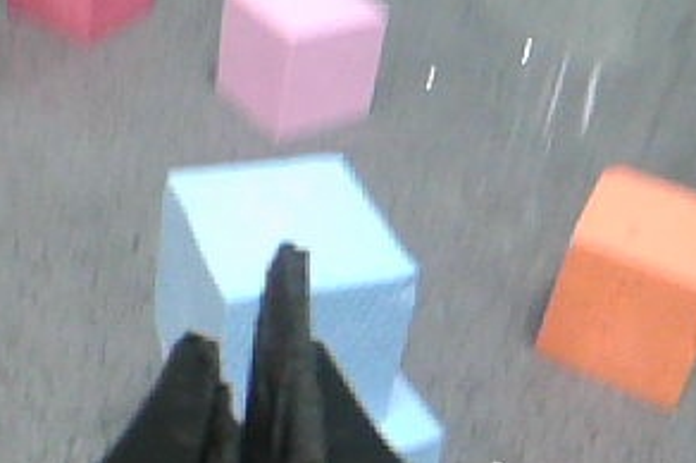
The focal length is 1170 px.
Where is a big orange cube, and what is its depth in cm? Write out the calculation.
Pixel: (649, 263)
Edge pixels: (607, 381), (677, 185)
Apparent span = sqrt((677 - 607)^2 + (381 - 185)^2) = 208 px
True span ≈ 8.6 cm
Distance = focal length * true span / apparent span = 1170 * 8.6 / 208 = 48.4 cm
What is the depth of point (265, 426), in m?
0.111
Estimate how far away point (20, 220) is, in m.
0.521
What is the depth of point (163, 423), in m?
0.101
